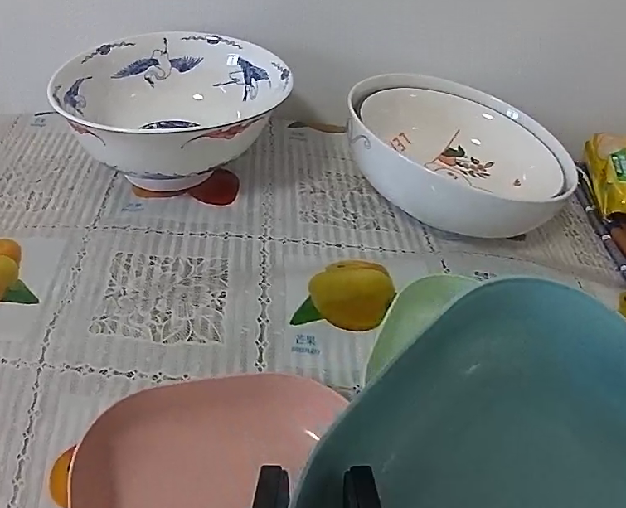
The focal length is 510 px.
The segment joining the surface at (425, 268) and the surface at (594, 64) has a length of 33 cm.
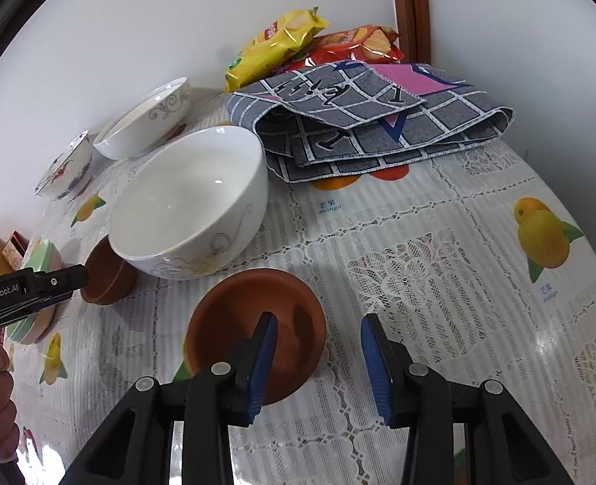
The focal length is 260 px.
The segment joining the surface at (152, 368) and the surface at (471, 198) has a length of 27 cm.
